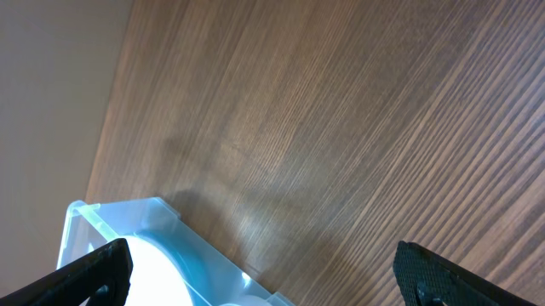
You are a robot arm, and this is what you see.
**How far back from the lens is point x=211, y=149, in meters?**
0.427

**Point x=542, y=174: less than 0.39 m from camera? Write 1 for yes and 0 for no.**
1

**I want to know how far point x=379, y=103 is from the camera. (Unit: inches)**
12.1

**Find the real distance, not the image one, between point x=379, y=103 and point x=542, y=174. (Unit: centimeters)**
15.7

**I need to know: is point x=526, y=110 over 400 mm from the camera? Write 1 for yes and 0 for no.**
0

